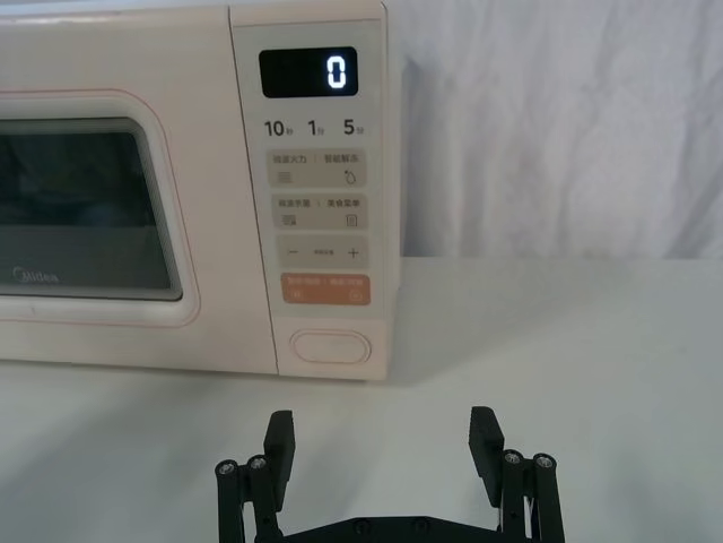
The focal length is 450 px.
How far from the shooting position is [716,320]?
399 mm

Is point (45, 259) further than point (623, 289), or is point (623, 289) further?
point (623, 289)

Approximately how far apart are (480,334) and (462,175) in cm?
25.9

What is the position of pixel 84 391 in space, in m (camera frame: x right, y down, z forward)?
(-0.211, 0.090, 0.337)

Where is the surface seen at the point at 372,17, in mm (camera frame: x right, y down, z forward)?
(6, -128, 220)

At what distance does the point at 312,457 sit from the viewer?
0.279 meters

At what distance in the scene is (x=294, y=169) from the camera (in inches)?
10.13

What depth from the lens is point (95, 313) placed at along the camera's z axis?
1.070 feet

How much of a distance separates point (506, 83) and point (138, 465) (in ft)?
1.723

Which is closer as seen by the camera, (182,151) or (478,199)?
(182,151)

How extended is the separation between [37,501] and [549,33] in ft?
2.015

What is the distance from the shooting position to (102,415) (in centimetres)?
31.4

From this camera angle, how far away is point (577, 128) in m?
0.532

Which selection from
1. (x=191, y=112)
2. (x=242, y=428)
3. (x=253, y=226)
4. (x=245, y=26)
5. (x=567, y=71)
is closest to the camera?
(x=245, y=26)

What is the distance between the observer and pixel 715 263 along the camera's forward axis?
1.640 ft

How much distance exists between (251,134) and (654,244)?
550 mm

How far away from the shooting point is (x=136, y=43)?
23.6cm

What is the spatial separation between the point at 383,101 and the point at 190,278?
172mm

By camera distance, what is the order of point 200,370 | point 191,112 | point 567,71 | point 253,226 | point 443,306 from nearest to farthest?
point 191,112 < point 253,226 < point 200,370 < point 443,306 < point 567,71

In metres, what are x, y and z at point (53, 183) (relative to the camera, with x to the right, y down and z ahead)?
(-0.200, -0.059, 0.287)

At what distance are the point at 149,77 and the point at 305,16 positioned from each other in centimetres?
9.4

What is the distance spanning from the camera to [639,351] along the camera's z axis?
1.193 feet

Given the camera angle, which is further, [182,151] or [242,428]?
[242,428]
